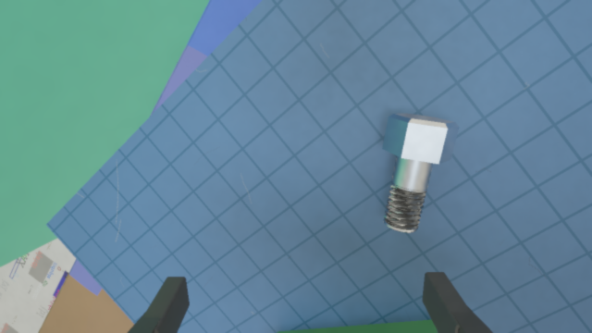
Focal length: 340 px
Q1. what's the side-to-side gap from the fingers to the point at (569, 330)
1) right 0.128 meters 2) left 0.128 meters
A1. 1)

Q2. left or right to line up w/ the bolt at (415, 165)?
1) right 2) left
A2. 1)

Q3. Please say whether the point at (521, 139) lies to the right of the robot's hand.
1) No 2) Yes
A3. 2)

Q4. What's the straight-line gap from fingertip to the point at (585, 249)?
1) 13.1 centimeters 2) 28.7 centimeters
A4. 1)

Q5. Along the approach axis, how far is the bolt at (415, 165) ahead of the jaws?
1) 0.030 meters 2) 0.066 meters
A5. 1)

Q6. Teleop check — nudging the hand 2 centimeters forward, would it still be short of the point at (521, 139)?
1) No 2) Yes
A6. 2)

